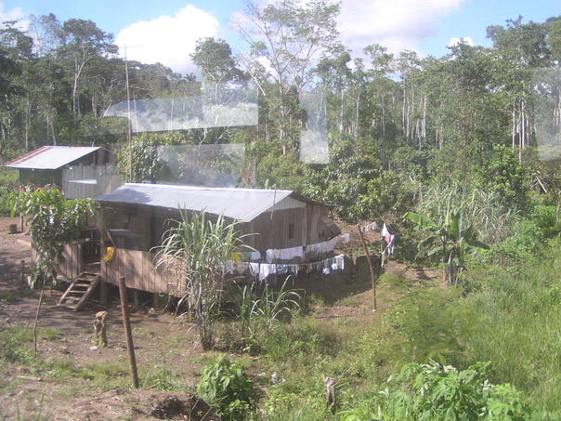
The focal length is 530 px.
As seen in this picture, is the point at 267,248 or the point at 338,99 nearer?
the point at 267,248

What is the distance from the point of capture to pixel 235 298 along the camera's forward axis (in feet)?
28.2

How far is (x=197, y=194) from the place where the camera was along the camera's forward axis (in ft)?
35.8

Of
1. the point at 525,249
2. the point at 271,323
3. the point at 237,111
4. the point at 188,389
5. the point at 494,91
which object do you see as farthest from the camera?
the point at 494,91

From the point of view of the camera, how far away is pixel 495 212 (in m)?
11.6

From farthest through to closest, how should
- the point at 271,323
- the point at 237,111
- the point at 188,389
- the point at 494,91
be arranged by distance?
the point at 494,91 > the point at 237,111 > the point at 271,323 > the point at 188,389

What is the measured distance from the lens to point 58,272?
10.8 m

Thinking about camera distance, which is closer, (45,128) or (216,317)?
(216,317)

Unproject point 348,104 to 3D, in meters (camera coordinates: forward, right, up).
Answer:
(14.97, 1.91, 2.97)

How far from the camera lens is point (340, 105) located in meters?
14.7

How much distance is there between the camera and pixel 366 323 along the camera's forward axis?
27.2 ft

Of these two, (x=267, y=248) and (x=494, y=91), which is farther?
(x=494, y=91)

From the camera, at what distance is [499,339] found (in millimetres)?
6145

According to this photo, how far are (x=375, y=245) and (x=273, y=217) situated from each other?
335cm

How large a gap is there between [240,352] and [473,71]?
13231 millimetres

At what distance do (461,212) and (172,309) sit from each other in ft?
18.8

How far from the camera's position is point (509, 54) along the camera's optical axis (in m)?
18.3

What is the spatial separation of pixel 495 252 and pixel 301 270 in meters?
3.65

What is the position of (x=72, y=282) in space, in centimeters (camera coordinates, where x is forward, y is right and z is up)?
(1048, -408, -141)

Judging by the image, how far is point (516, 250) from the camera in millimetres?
9549

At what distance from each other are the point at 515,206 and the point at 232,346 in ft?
27.1

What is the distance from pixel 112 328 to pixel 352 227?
698 cm

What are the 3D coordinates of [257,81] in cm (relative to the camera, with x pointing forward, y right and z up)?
(1316, -56, 319)
